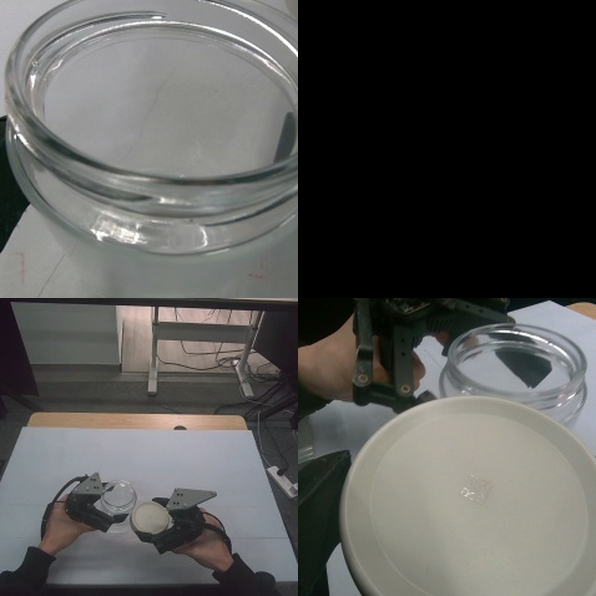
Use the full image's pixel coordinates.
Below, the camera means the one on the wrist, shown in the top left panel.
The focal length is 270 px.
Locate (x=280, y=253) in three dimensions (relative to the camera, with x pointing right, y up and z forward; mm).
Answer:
(85, -68, 176)

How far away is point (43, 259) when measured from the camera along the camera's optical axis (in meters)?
0.17

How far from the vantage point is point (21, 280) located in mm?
158

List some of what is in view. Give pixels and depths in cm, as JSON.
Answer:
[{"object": "jar", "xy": [171, 142], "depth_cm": 19.4}]

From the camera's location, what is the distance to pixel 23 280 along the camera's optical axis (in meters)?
0.16

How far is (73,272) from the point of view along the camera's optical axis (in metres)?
0.16

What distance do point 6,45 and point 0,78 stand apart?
54 mm

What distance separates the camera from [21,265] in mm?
163

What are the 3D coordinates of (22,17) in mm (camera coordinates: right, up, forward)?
(-149, 155, 313)

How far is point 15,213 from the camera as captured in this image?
0.08 m

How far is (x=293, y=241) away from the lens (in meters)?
0.18

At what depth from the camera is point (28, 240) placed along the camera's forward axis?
172 millimetres
